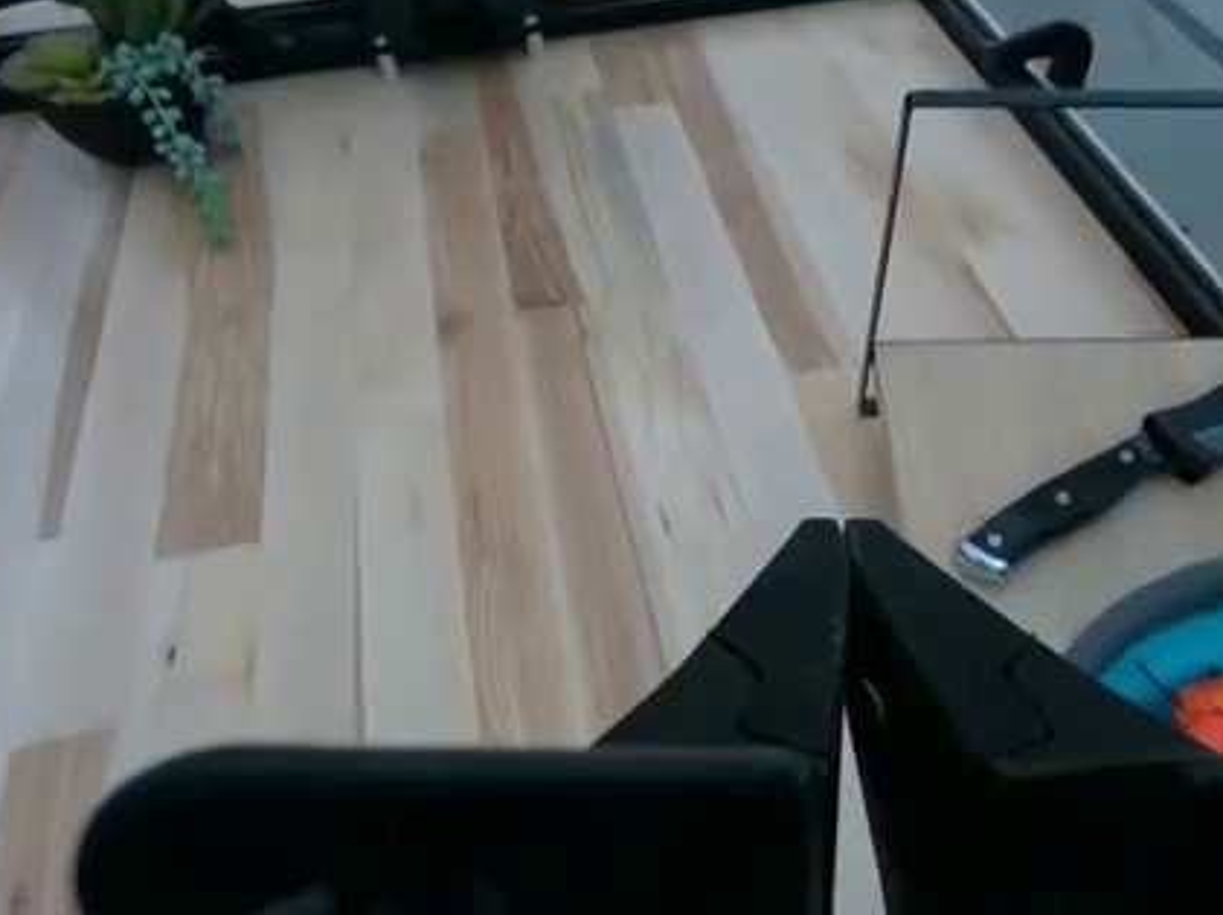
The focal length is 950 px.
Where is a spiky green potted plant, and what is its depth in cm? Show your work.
Position in the image: (117, 82)
Opposite edges: (98, 155), (208, 2)
Span in the image = sqrt((208 - 98)^2 + (155 - 2)^2) = 188 px
Real span: about 11.9 cm
Depth = focal length * real span / span in the image = 950 * 11.9 / 188 = 60.1 cm
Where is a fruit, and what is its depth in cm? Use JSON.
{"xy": [1221, 695], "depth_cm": 28.0}
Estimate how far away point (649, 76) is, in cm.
68.6
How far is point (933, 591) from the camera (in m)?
0.09
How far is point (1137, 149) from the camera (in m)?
2.19
